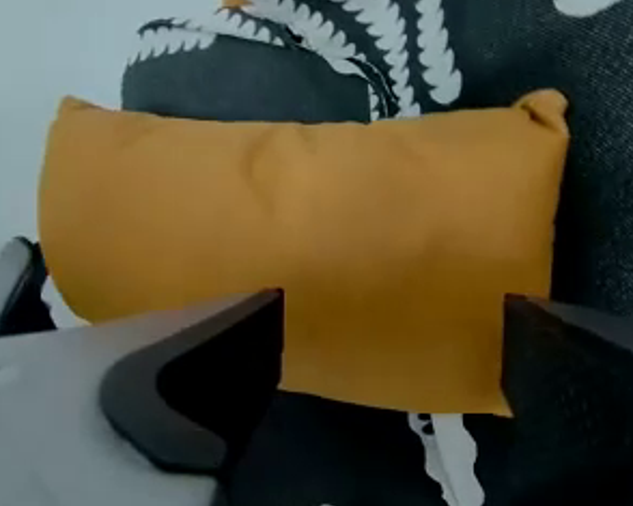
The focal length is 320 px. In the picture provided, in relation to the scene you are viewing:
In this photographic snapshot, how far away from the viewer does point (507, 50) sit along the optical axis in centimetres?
13.2

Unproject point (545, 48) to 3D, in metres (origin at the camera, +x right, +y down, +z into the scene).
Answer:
(0.110, -0.094, 0.110)

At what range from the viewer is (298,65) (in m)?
0.29

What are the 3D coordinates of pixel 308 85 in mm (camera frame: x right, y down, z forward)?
(-13, -159, 289)

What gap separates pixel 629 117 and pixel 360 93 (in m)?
0.25

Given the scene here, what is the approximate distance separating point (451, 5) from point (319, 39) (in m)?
0.15

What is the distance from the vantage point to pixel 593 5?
0.08 m

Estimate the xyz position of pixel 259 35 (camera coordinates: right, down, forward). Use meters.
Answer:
(-0.068, -0.211, 0.283)

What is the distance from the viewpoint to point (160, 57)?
0.30 metres

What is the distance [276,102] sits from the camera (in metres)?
0.29

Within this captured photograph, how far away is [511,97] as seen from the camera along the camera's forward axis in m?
0.14

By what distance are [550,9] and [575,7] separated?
0.01 metres

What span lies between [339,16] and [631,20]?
258 millimetres

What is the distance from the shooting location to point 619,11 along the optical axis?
7.0 centimetres

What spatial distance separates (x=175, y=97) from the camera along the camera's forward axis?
0.998ft

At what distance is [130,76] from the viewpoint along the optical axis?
1.060 feet
